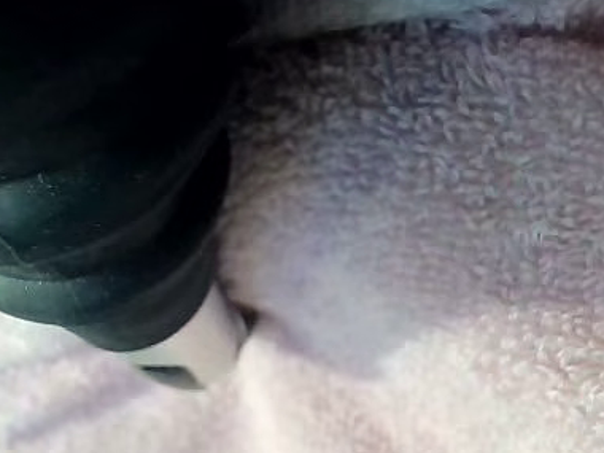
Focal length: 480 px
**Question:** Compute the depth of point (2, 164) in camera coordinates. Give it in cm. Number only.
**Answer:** 4.8

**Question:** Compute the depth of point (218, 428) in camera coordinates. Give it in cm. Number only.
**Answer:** 10.5

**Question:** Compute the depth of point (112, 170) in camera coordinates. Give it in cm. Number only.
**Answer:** 5.3

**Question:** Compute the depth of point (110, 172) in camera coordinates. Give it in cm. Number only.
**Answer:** 5.3

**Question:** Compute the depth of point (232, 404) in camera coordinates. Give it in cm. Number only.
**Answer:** 10.5

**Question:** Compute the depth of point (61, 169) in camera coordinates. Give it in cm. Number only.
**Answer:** 5.1

